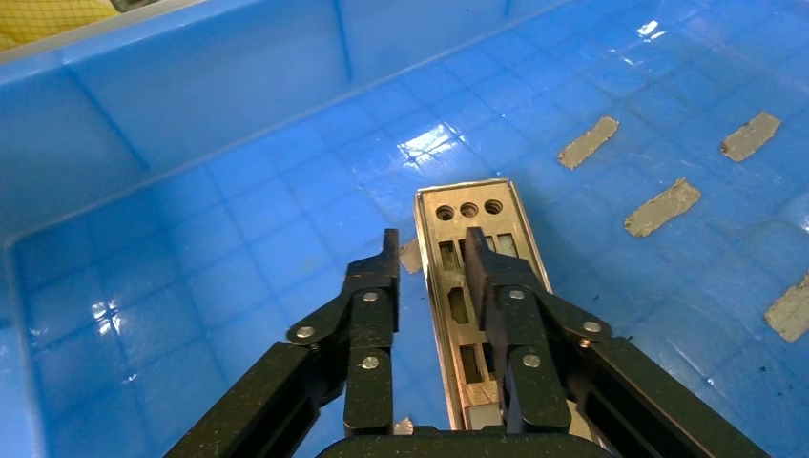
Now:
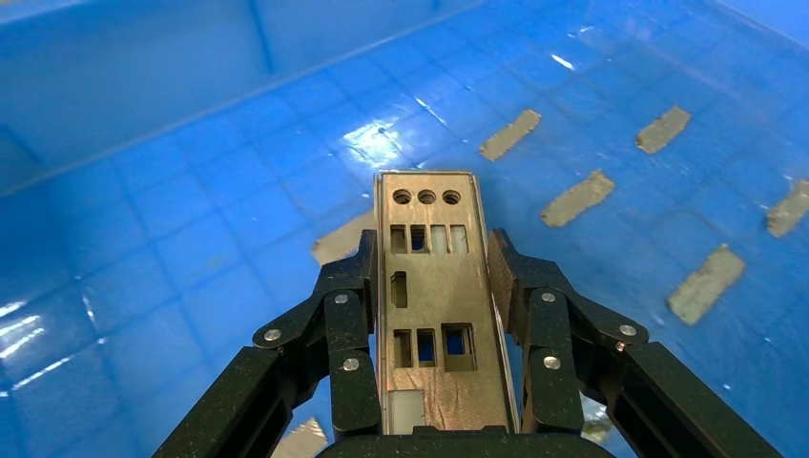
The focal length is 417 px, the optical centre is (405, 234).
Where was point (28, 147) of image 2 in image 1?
[139, 154]
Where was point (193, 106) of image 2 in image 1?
[279, 115]
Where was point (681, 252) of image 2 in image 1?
[777, 265]
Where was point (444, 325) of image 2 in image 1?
hidden
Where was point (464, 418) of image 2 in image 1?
hidden
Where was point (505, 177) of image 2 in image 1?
[585, 186]
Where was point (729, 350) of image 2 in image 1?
out of view
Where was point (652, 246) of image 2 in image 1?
[744, 258]
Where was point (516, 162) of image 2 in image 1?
[596, 170]
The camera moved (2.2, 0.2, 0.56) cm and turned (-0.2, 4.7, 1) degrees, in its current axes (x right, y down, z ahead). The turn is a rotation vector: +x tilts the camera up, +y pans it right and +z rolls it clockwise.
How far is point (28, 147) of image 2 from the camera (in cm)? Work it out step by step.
Match in image 1: (139, 154)
Lens distortion: small
Without the rotation = (139, 154) rotated by (0.2, -4.7, -1) degrees = (86, 153)
Shift in x = 86 - 28 = 58 px
Pixels from centre = 86 - 405 = -319 px
Depth = (focal length * move right - pixels from centre * move ahead) / shift = (417 * 2.2 - (-319) * 0.56) / 58 = (917.4 - (-178.64)) / 58 = 1096.04 / 58 = 18.9 cm
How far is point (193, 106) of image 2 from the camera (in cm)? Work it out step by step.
Match in image 1: (279, 115)
Lens distortion: small
Without the rotation = (279, 115) rotated by (0.2, -4.7, -1) degrees = (238, 113)
Shift in x = 238 - 193 = 45 px
Pixels from centre = 238 - 405 = -167 px
Depth = (focal length * move right - pixels from centre * move ahead) / shift = (417 * 2.2 - (-167) * 0.56) / 45 = (917.4 - (-93.52)) / 45 = 1010.92 / 45 = 22.5 cm
